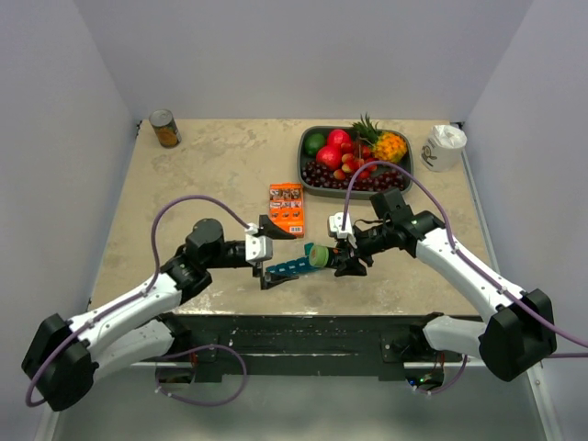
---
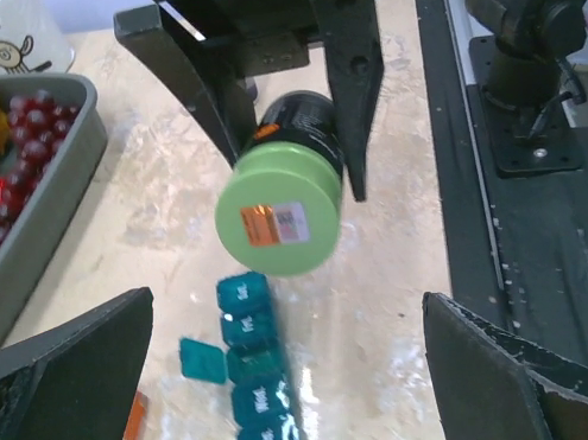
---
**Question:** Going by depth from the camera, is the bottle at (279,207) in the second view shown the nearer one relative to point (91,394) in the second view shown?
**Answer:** No.

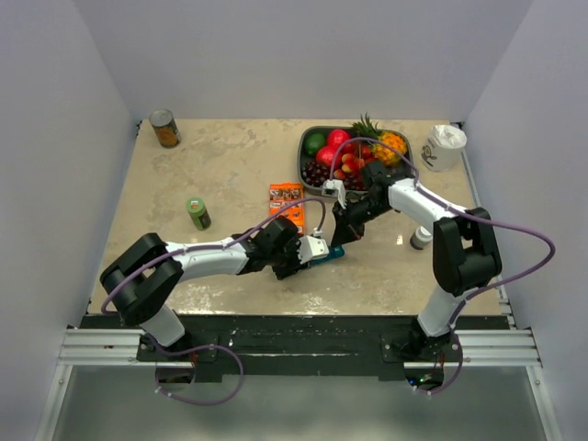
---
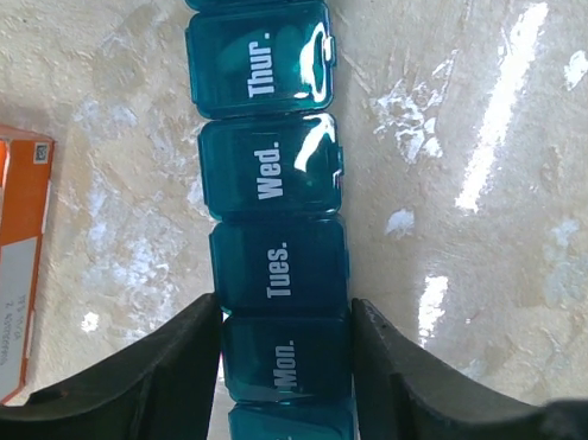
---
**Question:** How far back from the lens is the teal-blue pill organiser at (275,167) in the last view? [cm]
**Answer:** 12.5cm, roughly.

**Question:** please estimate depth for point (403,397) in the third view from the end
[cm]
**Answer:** Somewhere near 31.0cm.

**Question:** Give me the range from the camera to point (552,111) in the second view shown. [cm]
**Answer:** 40.2cm, roughly.

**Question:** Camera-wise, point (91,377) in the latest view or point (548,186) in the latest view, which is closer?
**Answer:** That would be point (91,377) in the latest view.

